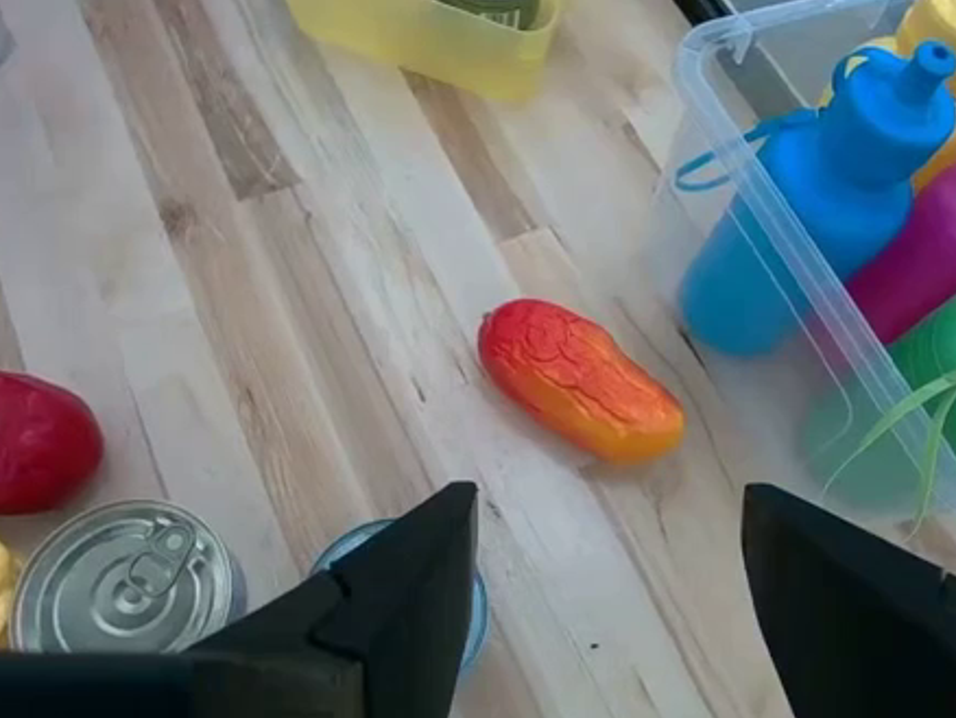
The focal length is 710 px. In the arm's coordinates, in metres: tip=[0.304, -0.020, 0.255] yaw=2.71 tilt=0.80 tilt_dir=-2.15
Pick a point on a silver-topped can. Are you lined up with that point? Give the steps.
Silver-topped can: at (129, 581)
Spot straight below the gripper: (490, 650)
Gap right in the picture ≈ -0.159 m
Gap up in the picture ≈ 0.023 m
Picture right, in the arm's axes = (cos(yaw), sin(yaw)) = (cos(2.71), sin(2.71)) = (-0.908, 0.418)
Picture up, in the arm's axes = (-sin(yaw), cos(yaw)) = (-0.418, -0.908)
Move = gap right * picture right + gap up * picture up = -0.159 * (-0.908, 0.418) + 0.023 * (-0.418, -0.908) = (0.135, -0.087) m
Target = tip + move = (0.304, -0.020) + (0.135, -0.087) = (0.439, -0.107) m
Length of the move = sqrt(0.135^2 + (-0.087)^2) = 0.161 m
Lined up (within 0.02 m)? 0.161 >= 0.02, so no
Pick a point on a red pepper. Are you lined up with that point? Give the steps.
Red pepper: at (12, 437)
Spot straight below the gripper: (490, 650)
Gap right in the picture ≈ -0.214 m
Gap up in the picture ≈ 0.080 m
Picture right, in the arm's axes = (cos(yaw), sin(yaw)) = (cos(2.71), sin(2.71)) = (-0.908, 0.418)
Picture up, in the arm's axes = (-sin(yaw), cos(yaw)) = (-0.418, -0.908)
Move = gap right * picture right + gap up * picture up = -0.214 * (-0.908, 0.418) + 0.080 * (-0.418, -0.908) = (0.161, -0.162) m
Target = tip + move = (0.304, -0.020) + (0.161, -0.162) = (0.465, -0.182) m
Length of the move = sqrt(0.161^2 + (-0.162)^2) = 0.228 m
Lined up (within 0.02 m)? 0.228 >= 0.02, so no
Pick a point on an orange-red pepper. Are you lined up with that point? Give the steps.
Orange-red pepper: at (555, 363)
Spot straight below the gripper: (490, 650)
Gap right in the picture ≈ 0.025 m
Gap up in the picture ≈ 0.133 m
Picture right, in the arm's axes = (cos(yaw), sin(yaw)) = (cos(2.71), sin(2.71)) = (-0.908, 0.418)
Picture up, in the arm's axes = (-sin(yaw), cos(yaw)) = (-0.418, -0.908)
Move = gap right * picture right + gap up * picture up = 0.025 * (-0.908, 0.418) + 0.133 * (-0.418, -0.908) = (-0.078, -0.110) m
Target = tip + move = (0.304, -0.020) + (-0.078, -0.110) = (0.226, -0.130) m
Length of the move = sqrt((-0.078)^2 + (-0.110)^2) = 0.135 m
Lined up (within 0.02 m)? 0.135 >= 0.02, so no
